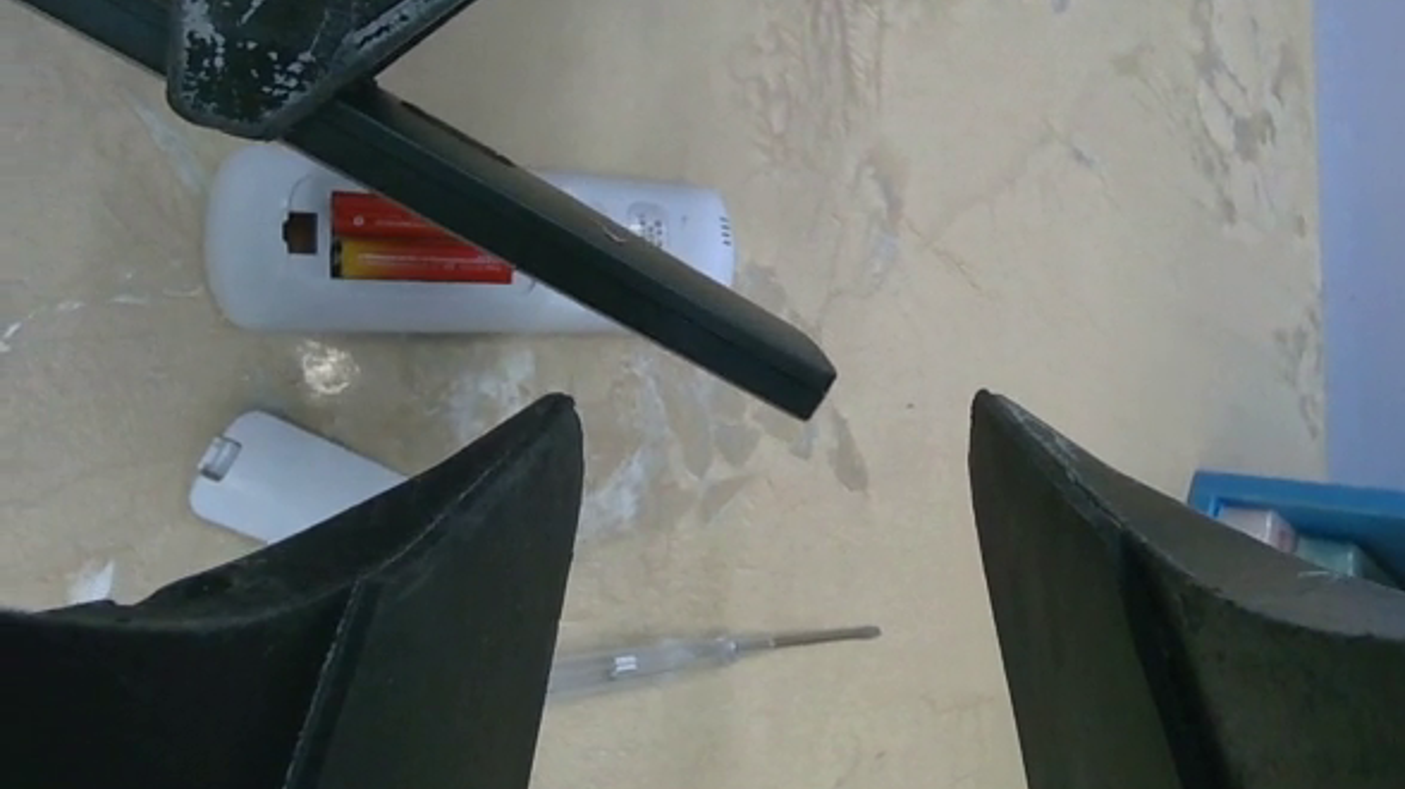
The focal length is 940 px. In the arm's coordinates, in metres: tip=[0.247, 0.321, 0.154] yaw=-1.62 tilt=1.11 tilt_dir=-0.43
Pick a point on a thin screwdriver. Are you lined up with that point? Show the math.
Thin screwdriver: at (591, 673)
Going straight down, the gripper lands at: (771, 412)
Gap right in the picture ≈ 0.039 m (measured in the arm's xy plane; from this camera angle, the point appears left of the landing spot)
Gap up in the picture ≈ -0.079 m
Picture right, in the arm's axes = (cos(yaw), sin(yaw)) = (cos(-1.62), sin(-1.62)) = (-0.049, -0.999)
Picture up, in the arm's axes = (-sin(yaw), cos(yaw)) = (0.999, -0.049)
Move = gap right * picture right + gap up * picture up = 0.039 * (-0.049, -0.999) + (-0.079) * (0.999, -0.049) = (-0.081, -0.035) m
Target = tip + move = (0.247, 0.321) + (-0.081, -0.035) = (0.166, 0.286) m
Length of the move = sqrt((-0.081)^2 + (-0.035)^2) = 0.088 m
Lined up (within 0.02 m)? 0.088 >= 0.02, so no
